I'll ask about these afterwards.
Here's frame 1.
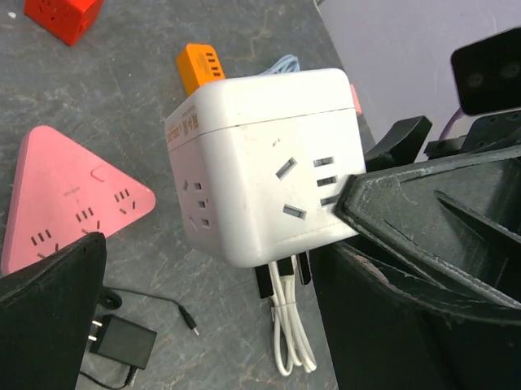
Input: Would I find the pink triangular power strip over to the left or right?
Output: left
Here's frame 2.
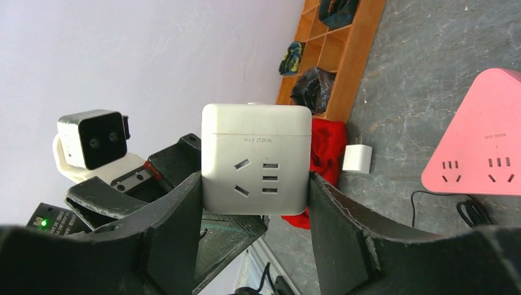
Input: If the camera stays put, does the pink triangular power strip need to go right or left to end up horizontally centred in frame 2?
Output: left
